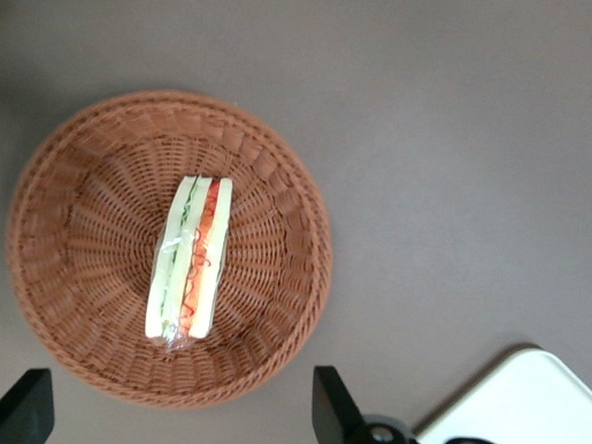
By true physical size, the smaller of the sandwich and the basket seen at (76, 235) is the sandwich.
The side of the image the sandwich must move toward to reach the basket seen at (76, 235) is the left.
